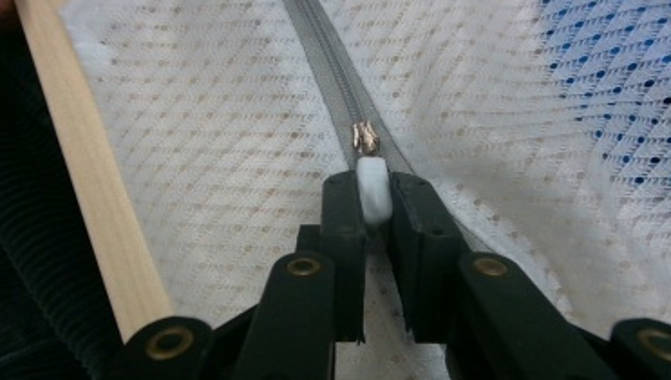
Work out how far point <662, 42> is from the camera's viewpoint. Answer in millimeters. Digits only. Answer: 110
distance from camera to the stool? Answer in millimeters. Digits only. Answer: Stool not found
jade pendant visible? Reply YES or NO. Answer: NO
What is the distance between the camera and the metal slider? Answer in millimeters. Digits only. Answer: 122
